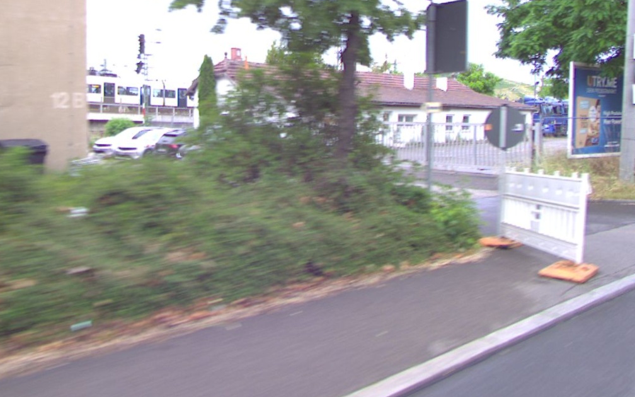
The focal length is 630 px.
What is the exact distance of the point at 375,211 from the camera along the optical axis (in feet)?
26.7

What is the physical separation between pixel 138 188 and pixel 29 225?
1262mm

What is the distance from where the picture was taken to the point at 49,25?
49.8 ft

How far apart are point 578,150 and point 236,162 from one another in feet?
46.3

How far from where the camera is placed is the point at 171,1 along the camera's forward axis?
8.11 m

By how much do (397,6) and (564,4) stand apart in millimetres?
12182

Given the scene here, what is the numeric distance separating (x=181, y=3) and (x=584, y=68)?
51.6 ft

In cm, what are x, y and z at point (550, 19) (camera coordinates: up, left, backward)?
(547, -719, -2092)

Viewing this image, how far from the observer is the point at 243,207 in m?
6.58

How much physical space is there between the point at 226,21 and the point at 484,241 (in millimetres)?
4747

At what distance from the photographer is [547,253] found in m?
8.71

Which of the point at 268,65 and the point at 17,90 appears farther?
the point at 17,90

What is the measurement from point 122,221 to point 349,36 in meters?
4.80

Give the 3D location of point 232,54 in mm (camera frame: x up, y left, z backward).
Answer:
(7847, 4776, -34808)

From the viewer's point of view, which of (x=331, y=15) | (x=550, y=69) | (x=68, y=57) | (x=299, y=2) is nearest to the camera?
(x=299, y=2)

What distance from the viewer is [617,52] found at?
20.2 m

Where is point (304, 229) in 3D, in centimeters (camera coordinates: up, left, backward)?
(-31, 15, -676)

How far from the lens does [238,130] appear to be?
1066 centimetres

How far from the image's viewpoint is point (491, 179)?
2137 cm

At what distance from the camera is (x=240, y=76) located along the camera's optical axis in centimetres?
1102

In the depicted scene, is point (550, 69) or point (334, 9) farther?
point (550, 69)

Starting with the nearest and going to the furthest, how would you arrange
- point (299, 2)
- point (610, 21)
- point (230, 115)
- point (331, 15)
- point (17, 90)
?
1. point (299, 2)
2. point (331, 15)
3. point (230, 115)
4. point (17, 90)
5. point (610, 21)

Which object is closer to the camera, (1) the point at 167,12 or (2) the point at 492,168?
(1) the point at 167,12
